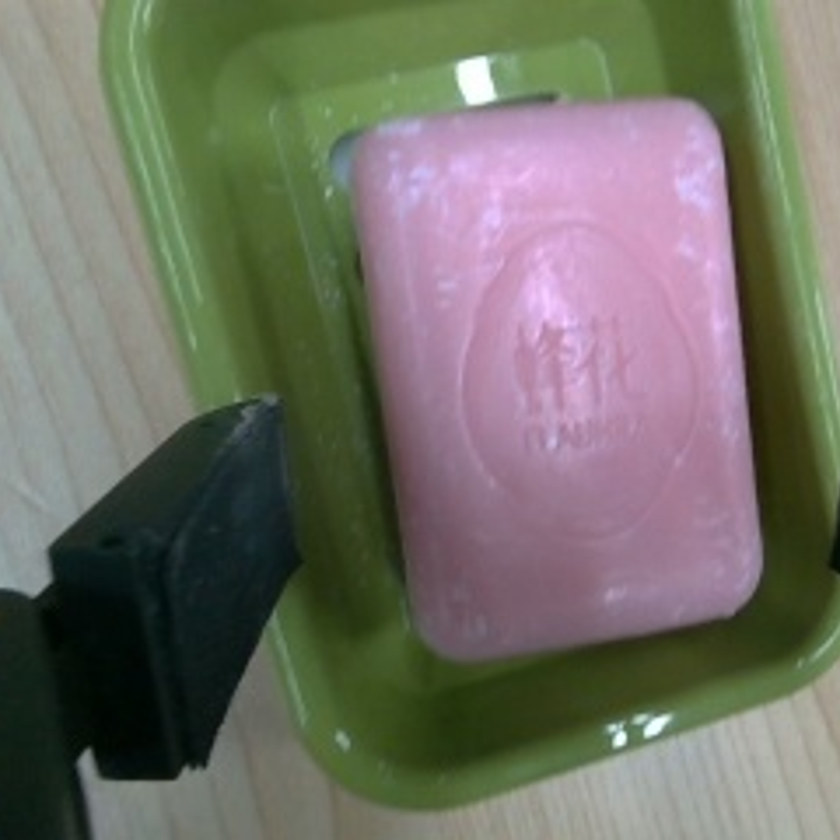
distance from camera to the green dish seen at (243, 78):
11.0 cm
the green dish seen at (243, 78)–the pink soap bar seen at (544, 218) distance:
5.0 cm
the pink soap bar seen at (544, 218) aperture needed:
5.1 cm
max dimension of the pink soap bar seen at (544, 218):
7.5 cm
